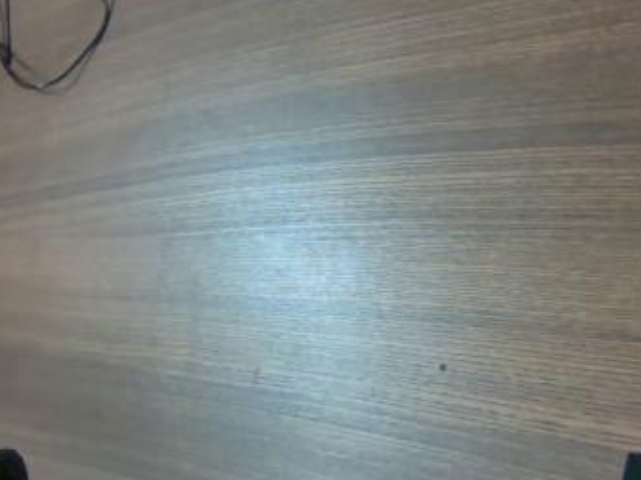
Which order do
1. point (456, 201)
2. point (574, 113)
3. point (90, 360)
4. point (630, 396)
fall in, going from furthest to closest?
point (90, 360) > point (456, 201) > point (574, 113) > point (630, 396)

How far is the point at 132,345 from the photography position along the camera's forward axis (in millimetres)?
480

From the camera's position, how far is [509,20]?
14.22 inches

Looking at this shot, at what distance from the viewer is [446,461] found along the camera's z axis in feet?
1.099

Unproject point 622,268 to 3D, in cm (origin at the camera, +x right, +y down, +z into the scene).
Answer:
(15.1, 1.4, 30.5)

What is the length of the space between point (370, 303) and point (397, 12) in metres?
0.189

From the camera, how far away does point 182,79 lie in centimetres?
50.2

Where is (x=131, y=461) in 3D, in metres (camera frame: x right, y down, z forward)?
(-0.141, 0.166, 0.460)

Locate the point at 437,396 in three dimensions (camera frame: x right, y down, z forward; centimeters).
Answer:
(6.6, 8.8, 34.4)

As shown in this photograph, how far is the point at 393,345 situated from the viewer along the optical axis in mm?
364

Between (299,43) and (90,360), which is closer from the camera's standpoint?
(299,43)

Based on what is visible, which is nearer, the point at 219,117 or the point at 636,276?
the point at 636,276

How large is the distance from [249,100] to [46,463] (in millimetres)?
341

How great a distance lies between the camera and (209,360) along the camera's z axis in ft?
1.434

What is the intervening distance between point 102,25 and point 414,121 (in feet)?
1.123

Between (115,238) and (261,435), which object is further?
(115,238)

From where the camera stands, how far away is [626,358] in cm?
29.7

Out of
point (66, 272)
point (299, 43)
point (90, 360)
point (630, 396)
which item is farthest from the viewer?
point (66, 272)

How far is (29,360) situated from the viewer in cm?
54.5

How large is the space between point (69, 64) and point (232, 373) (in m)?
0.352

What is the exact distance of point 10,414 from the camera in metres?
0.548

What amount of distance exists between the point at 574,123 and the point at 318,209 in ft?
0.540
